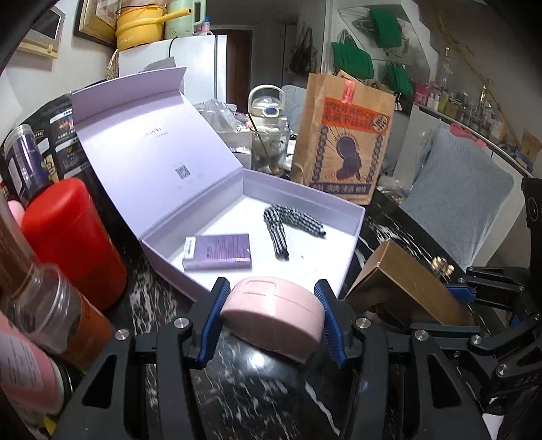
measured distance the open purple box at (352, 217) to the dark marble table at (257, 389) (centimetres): 27
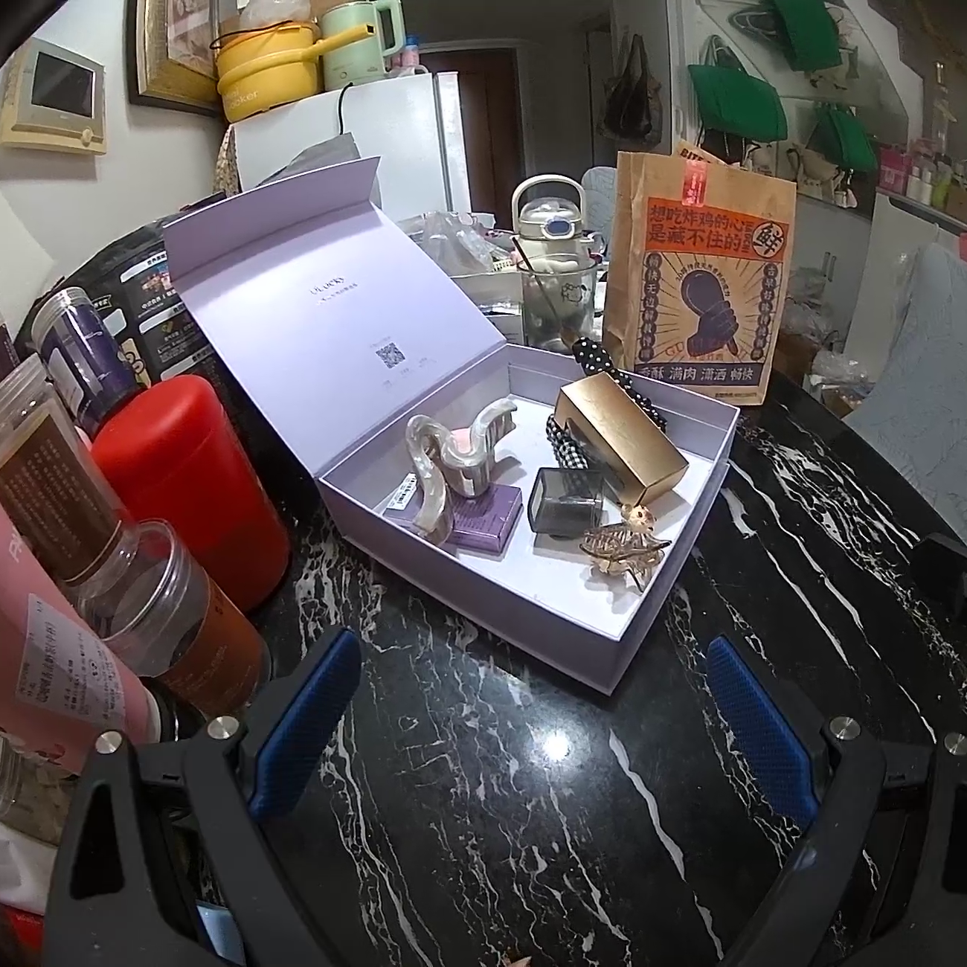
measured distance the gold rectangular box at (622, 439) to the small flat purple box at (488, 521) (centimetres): 11
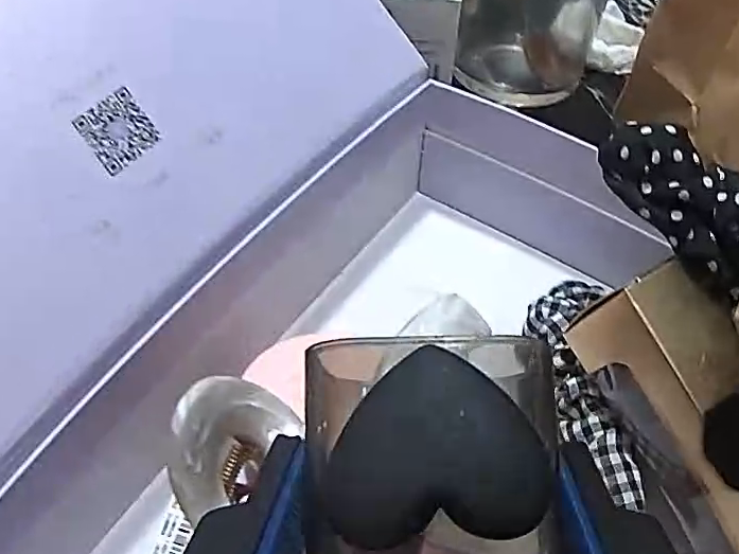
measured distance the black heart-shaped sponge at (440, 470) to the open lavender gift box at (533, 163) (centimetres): 16
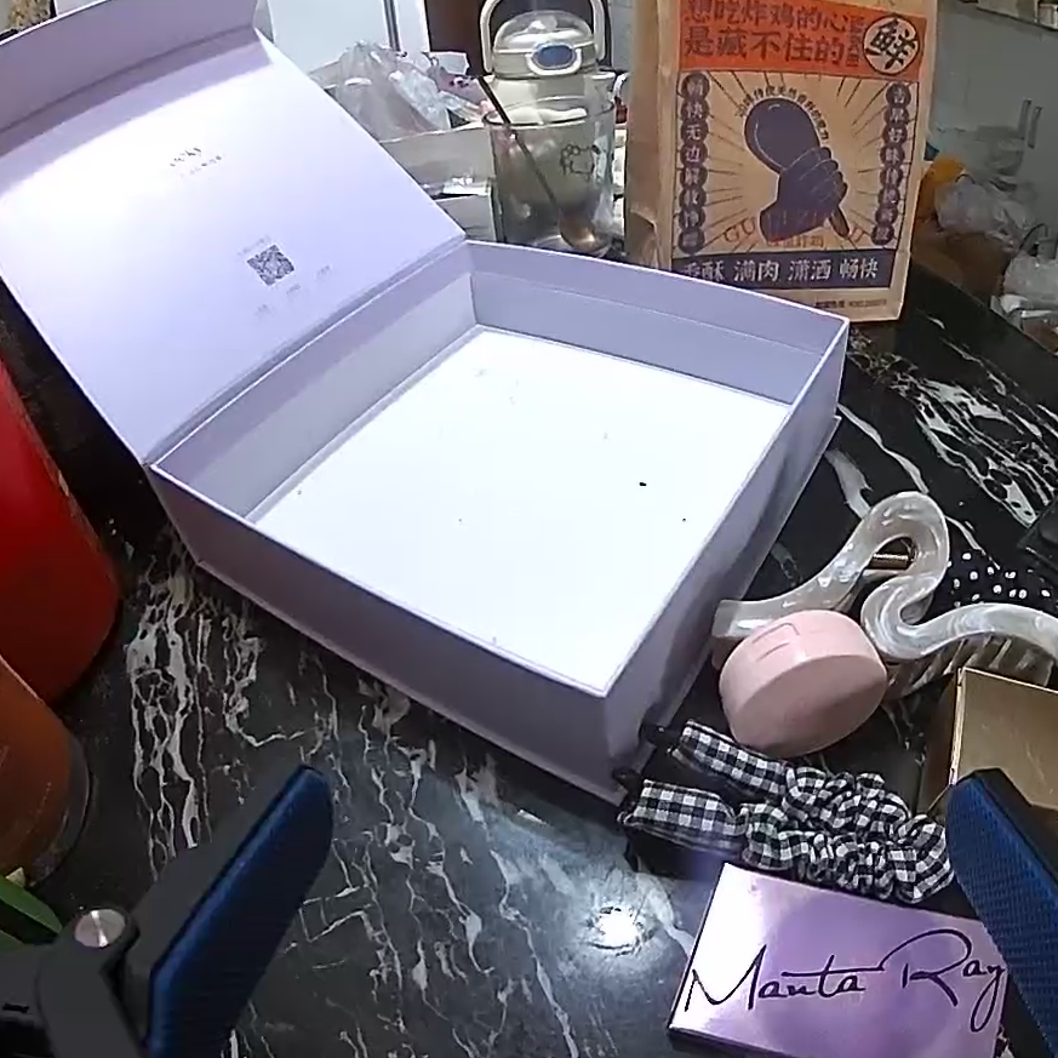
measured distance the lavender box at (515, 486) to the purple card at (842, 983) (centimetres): 24
